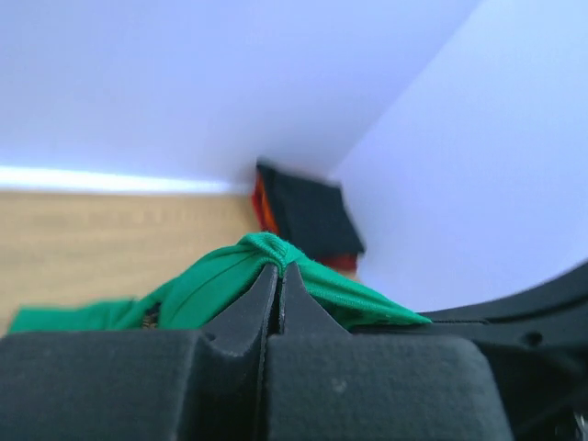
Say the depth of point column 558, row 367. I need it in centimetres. 14.3 centimetres
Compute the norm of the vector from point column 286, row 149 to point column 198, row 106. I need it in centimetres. 26.3 centimetres
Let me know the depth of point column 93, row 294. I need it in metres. 0.536 metres
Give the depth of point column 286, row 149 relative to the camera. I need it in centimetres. 85.5 centimetres
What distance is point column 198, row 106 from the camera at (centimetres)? 64.2 centimetres
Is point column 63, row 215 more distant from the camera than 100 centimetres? no
